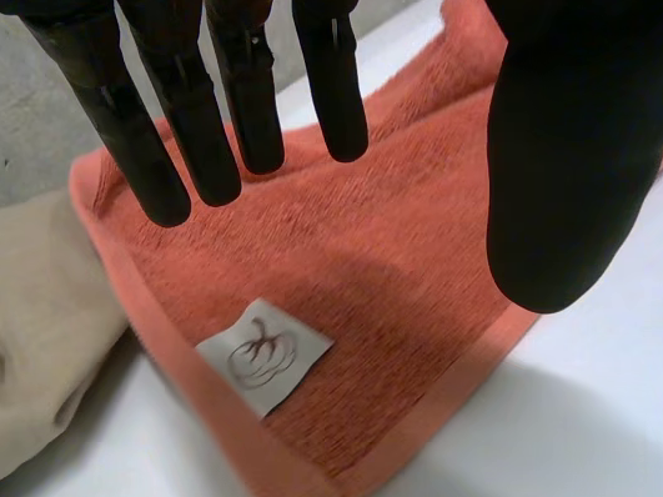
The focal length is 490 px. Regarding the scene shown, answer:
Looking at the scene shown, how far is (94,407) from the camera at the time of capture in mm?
211

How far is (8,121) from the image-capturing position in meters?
0.53

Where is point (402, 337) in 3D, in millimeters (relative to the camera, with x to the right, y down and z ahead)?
(25, 31, 170)

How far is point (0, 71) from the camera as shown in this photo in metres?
0.52

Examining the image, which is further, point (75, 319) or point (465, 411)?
point (75, 319)

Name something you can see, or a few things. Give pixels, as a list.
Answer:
- pumpkin drawing (261,357)

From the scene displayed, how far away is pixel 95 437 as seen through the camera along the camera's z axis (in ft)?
0.64

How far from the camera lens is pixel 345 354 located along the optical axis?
17.4 centimetres

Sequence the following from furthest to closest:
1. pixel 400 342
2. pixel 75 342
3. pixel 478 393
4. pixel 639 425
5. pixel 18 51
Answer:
pixel 18 51, pixel 75 342, pixel 400 342, pixel 478 393, pixel 639 425

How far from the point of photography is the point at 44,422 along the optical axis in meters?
0.17

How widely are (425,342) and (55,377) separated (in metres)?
0.14

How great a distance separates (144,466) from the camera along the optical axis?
0.17 meters

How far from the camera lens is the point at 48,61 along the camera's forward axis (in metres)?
0.54

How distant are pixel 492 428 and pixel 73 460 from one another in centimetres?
16.2

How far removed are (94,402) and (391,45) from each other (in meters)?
0.51

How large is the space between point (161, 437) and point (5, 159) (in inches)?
19.11

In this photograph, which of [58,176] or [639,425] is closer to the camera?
[639,425]

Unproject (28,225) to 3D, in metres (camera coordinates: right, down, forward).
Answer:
(-0.166, -0.013, 0.266)
